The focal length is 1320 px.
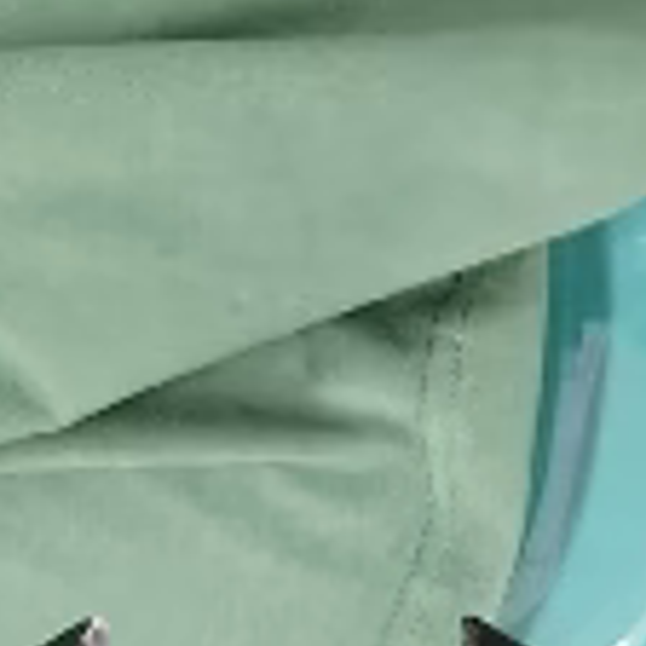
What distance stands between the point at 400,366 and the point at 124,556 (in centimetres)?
8.5

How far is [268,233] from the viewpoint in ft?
0.86

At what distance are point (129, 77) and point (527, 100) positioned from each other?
7.5cm

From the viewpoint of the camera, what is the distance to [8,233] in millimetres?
278

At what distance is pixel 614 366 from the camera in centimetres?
28.0

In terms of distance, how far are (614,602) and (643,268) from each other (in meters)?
0.07

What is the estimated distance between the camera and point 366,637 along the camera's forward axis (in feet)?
1.00

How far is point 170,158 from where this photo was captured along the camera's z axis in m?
0.26

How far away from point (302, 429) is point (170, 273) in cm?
4.7

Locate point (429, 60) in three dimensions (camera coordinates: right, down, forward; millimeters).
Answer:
(19, -46, 243)

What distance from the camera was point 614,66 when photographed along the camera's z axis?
239 mm

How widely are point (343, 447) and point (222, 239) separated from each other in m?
0.06

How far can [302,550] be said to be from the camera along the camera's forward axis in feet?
0.99

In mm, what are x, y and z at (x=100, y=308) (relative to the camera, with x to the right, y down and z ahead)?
(-48, -3, 282)

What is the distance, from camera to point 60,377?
11.38 inches

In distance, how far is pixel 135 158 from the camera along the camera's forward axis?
26.1 cm

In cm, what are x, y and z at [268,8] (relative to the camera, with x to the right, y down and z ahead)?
(-1.1, -6.1, 26.4)

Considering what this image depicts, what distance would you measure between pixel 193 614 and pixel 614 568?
9.9cm
